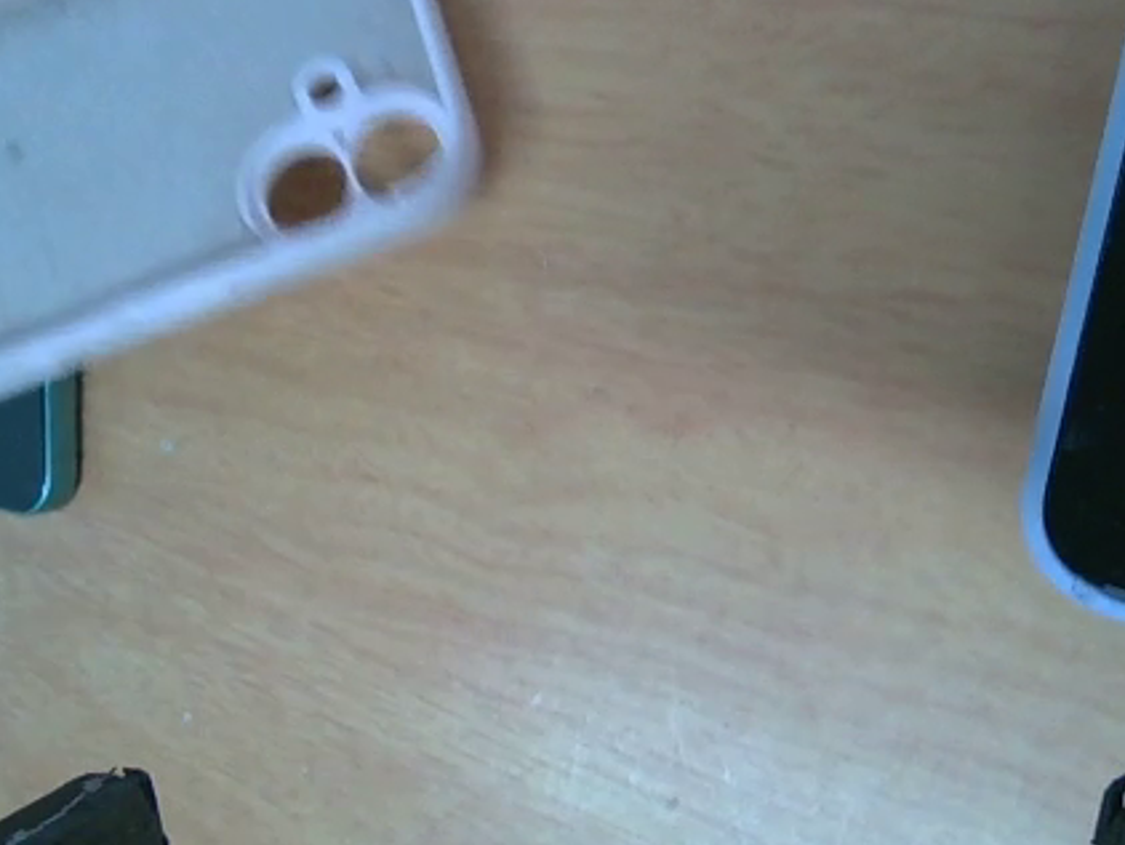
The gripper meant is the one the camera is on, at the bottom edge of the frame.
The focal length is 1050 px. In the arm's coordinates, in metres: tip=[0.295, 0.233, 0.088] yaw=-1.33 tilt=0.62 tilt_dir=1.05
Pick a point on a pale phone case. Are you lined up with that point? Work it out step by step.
Pale phone case: at (187, 105)
Going straight down, the gripper lands at: (854, 659)
Gap right in the image ~ -0.123 m
Gap up in the image ~ 0.096 m
Image right, in the arm's axes = (cos(yaw), sin(yaw)) = (cos(-1.33), sin(-1.33)) = (0.238, -0.971)
Image up, in the arm's axes = (-sin(yaw), cos(yaw)) = (0.971, 0.238)
Move = gap right * image right + gap up * image up = -0.123 * (0.238, -0.971) + 0.096 * (0.971, 0.238) = (0.064, 0.142) m
Target = tip + move = (0.295, 0.233) + (0.064, 0.142) = (0.359, 0.375) m
Distance to move = sqrt(0.064**2 + 0.142**2) = 0.156 m
Lined up (within 0.02 m)? 0.156 >= 0.02, so no
